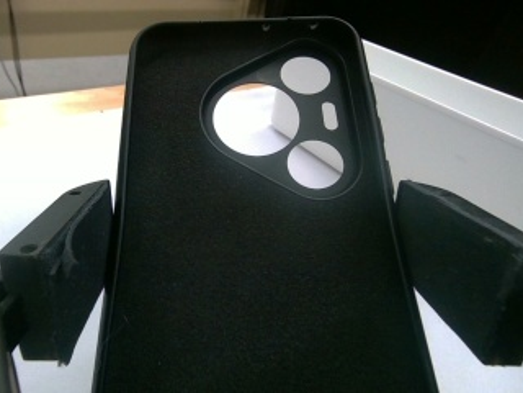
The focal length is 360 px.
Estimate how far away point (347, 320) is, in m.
0.080
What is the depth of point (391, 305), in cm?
8.0
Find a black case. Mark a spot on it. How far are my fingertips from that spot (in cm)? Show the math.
Where the fingertips would meet: at (247, 216), depth ≈ 11.2 cm
Black case: at (260, 300), depth ≈ 8.2 cm
Forward = object depth − fingertip depth = 8.2 − 11.2 = -3.0 cm
Right of the fingertips ≈ 0.0 cm
Down from the fingertips ≈ 1.8 cm
Straight-line distance = √(forward² + right² + down²) = √((-3.0)² + 0.0² + 1.8²) = 3.5 cm
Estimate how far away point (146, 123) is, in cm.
10.1
